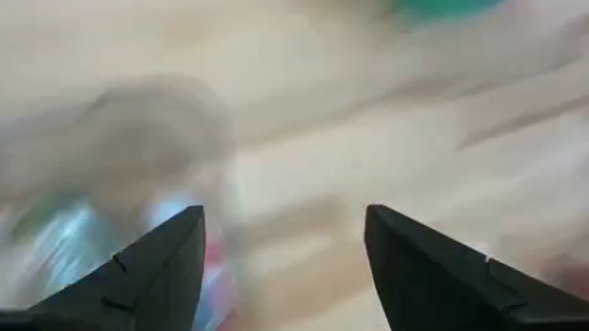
Can you tell how far pixel (128, 43) is from the camera?
A: 15.2 cm
B: 4.9 cm
C: 8.7 cm
D: 26.7 cm

D

Can you tell how far pixel (449, 90) is from the camera?
A: 5.6 cm
B: 19.9 cm
C: 37.4 cm
D: 10.6 cm

C

Can you tell how far pixel (566, 170) is from the camera?
A: 43.1 cm
B: 86.3 cm
C: 21.6 cm

A

Can you tell how far pixel (128, 267) is from the camera?
A: 6.9 cm
B: 3.8 cm
C: 2.1 cm
D: 12.5 cm

A

Can you tell how far pixel (71, 75) is from the camera?
A: 14.5 cm
B: 25.4 cm

B

Can you tell how far pixel (38, 189) is from the camera?
A: 90.4 cm
B: 25.0 cm
C: 47.6 cm
D: 171.9 cm

B

